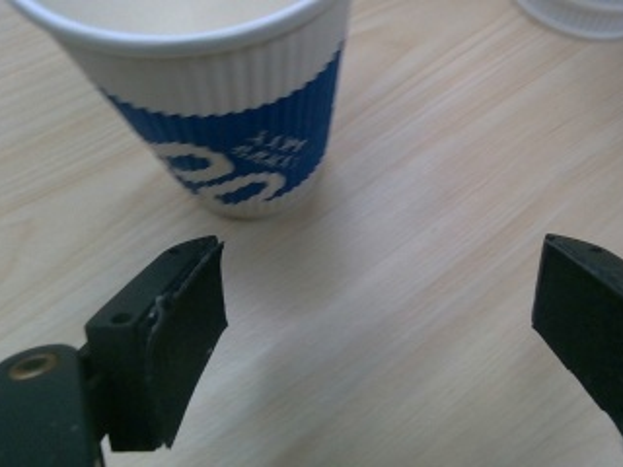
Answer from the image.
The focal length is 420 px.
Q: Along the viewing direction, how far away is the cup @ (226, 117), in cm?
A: 10.1
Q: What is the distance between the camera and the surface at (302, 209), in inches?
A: 6.5
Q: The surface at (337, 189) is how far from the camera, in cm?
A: 16.8
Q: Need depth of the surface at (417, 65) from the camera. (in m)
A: 0.194
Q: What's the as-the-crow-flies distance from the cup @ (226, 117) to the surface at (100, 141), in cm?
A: 10.5
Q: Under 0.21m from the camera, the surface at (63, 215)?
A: yes
